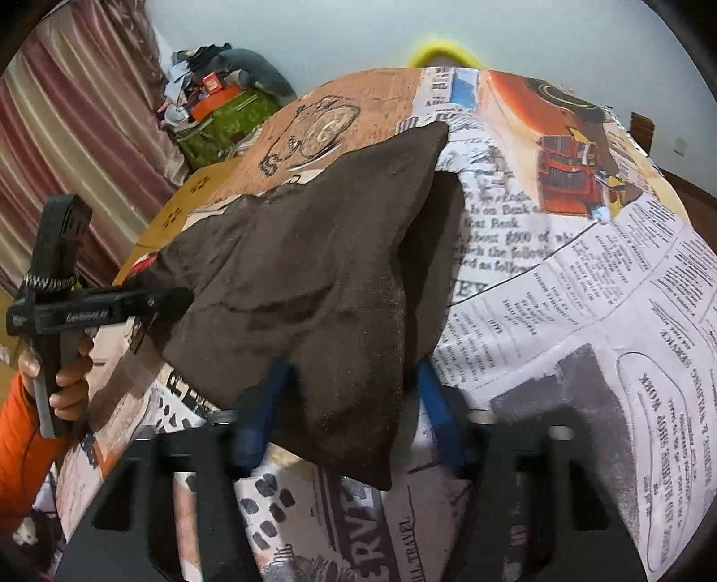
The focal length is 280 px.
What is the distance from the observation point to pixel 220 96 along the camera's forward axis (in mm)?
1043

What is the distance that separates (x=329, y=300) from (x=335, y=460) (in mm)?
71

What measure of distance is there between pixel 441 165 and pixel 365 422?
0.632ft

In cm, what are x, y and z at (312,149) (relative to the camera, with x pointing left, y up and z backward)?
(6.6, 25.9, -43.2)

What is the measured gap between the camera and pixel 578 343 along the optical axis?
3.47 inches

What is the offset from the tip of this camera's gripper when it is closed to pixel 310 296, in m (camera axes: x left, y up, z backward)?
(0.020, 0.037, 0.000)

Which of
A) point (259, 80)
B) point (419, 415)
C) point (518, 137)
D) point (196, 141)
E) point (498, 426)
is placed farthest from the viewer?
point (196, 141)

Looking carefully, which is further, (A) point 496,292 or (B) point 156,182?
(B) point 156,182

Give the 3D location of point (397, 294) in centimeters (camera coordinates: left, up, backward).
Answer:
(-1.9, 0.1, -10.9)

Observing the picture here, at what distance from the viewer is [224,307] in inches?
6.20

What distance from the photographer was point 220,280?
17.2 cm

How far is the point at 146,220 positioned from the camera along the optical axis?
1.283 meters

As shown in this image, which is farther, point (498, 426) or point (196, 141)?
point (196, 141)

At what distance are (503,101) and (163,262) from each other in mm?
507

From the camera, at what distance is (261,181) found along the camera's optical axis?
455 millimetres

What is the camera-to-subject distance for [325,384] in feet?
0.361

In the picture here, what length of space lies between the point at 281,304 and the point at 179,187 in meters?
1.772

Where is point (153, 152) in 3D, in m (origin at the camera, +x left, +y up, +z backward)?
(1.255, 0.921, -1.243)

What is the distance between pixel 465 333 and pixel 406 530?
96 mm

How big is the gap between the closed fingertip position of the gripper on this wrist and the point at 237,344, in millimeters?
66

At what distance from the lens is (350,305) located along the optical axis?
4.54 inches

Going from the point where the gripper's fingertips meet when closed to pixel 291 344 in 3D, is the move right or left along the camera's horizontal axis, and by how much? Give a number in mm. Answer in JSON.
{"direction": "left", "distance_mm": 29}

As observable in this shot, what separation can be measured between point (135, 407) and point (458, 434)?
0.224 metres

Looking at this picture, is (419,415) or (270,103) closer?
(419,415)

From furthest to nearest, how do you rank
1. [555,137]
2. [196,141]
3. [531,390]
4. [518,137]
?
1. [196,141]
2. [555,137]
3. [518,137]
4. [531,390]

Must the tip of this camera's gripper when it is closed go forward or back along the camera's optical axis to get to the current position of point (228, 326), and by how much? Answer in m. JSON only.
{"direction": "forward", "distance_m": 0.021}

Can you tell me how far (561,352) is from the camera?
9.1cm
